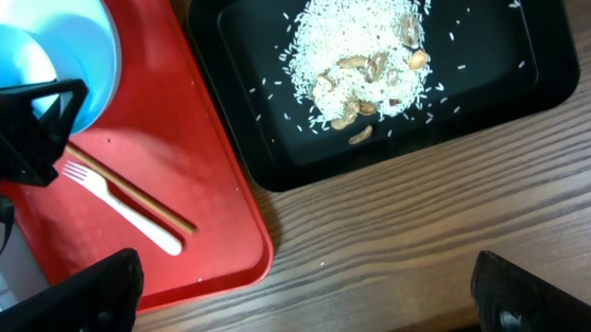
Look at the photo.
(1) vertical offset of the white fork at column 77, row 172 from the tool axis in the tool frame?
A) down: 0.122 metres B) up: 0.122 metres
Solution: A
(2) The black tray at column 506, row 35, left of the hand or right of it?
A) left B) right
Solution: B
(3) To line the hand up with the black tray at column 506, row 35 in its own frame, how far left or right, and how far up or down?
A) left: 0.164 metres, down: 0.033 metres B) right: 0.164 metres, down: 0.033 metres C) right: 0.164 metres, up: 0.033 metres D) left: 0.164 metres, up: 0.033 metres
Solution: C
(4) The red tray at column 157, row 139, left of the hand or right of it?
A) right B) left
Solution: B
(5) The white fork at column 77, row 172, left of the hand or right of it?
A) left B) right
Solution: A
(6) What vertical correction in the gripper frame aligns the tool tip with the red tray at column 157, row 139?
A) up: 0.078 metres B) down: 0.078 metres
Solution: B
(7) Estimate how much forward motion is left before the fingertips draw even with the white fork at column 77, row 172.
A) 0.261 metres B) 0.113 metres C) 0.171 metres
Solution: A
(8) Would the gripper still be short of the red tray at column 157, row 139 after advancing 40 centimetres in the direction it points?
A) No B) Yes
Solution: A
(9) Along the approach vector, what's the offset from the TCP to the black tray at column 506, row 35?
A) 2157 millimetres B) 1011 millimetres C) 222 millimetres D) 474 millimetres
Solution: C
